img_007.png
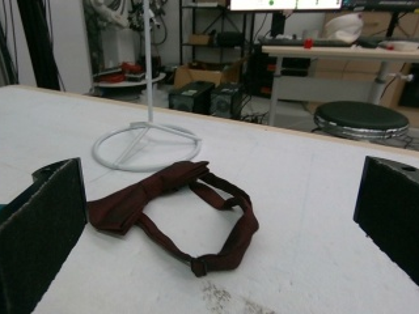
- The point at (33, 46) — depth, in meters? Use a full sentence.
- The distance from the camera to the point at (33, 46) is 1.24 metres.
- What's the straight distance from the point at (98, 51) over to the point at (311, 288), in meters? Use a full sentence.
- The 3D distance between the point at (98, 51) and the point at (311, 288) comes to 3.11 metres.
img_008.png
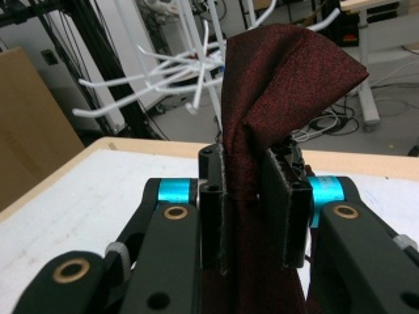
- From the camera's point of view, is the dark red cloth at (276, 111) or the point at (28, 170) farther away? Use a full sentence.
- Ranking the point at (28, 170) and the dark red cloth at (276, 111) by depth, the farther comes out as the point at (28, 170).
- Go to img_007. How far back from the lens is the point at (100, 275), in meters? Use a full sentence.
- Relative to the camera, the point at (100, 275) sits at a depth of 0.19 metres.
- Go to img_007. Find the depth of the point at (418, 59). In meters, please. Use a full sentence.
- The distance from the camera to the point at (418, 59) is 1.28 metres.
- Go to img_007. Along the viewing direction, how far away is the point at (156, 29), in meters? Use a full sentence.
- The range from the camera to the point at (156, 29) is 3.11 metres.
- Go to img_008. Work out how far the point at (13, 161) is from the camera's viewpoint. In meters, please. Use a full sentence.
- Looking through the camera, the point at (13, 161) is about 1.66 metres away.
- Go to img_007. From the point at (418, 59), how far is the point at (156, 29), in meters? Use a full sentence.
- Measured point to point, the point at (418, 59) and the point at (156, 29) are 2.56 metres apart.
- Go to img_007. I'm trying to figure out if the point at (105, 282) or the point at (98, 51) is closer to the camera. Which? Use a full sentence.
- Of the point at (105, 282) and the point at (98, 51), nearest the camera position is the point at (105, 282).
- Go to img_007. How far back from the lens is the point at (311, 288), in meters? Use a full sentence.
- Seen from the camera, the point at (311, 288) lies at a depth of 0.19 metres.
